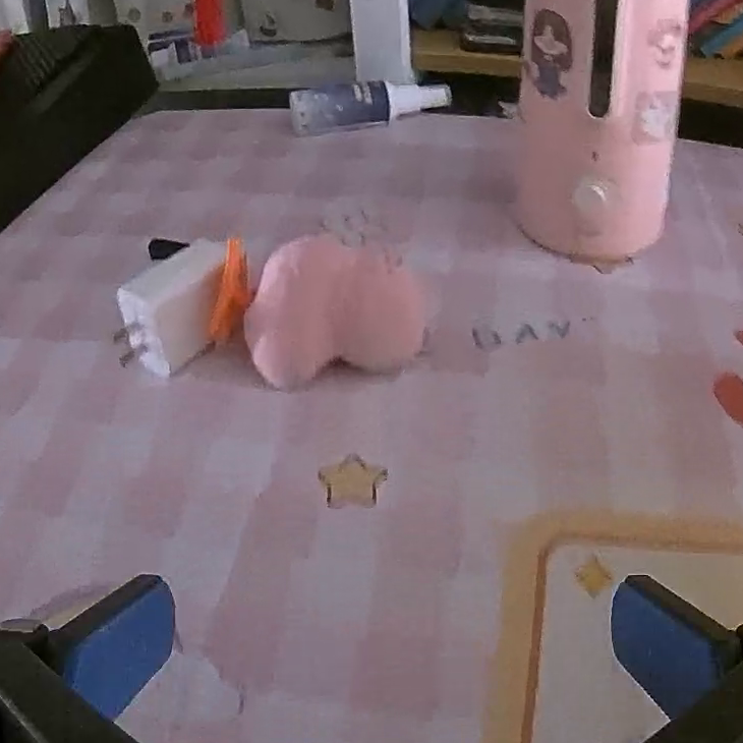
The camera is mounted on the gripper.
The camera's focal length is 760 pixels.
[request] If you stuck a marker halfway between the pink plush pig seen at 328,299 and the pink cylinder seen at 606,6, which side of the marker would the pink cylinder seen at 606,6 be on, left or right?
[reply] right
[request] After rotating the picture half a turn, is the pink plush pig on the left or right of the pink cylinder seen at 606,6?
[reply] right
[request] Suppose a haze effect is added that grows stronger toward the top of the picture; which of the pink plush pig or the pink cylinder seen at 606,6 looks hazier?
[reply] the pink cylinder
